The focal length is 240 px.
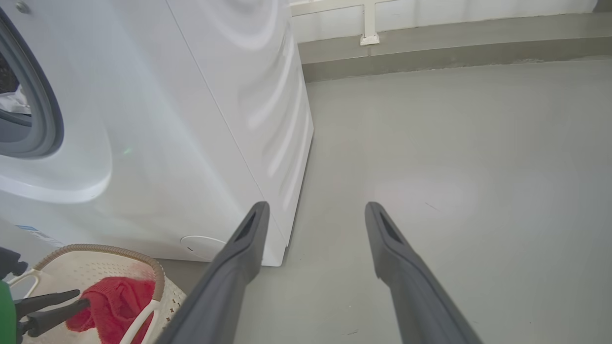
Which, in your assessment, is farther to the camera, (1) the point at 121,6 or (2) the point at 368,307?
(2) the point at 368,307

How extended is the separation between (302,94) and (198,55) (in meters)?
0.413

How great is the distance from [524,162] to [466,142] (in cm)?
13.1

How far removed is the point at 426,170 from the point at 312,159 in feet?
0.965

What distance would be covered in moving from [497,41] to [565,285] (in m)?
0.839

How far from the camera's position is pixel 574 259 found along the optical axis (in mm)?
374

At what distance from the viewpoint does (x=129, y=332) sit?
273 millimetres

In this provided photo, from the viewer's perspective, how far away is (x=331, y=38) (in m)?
1.124

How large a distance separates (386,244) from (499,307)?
0.427 m

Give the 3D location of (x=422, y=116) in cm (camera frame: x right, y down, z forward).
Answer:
(35.1, -16.7, 73.7)

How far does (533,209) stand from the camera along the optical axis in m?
0.454

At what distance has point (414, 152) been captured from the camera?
2.073 ft

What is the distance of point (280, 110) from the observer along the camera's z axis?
0.471 metres

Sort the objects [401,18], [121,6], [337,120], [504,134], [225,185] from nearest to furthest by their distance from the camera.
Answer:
[121,6] → [225,185] → [504,134] → [337,120] → [401,18]

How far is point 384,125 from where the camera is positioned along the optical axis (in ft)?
2.422

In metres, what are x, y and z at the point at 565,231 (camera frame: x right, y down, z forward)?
(0.474, 0.108, 0.410)

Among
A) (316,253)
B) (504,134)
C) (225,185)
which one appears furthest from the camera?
(504,134)

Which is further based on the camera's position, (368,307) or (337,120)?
(337,120)

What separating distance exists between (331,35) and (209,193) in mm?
1056

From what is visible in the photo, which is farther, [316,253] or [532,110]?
[532,110]

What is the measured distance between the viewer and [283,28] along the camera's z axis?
20.07 inches

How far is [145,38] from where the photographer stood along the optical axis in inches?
7.28

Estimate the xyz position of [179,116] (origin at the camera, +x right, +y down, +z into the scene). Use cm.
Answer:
(-11.4, -4.9, 22.1)
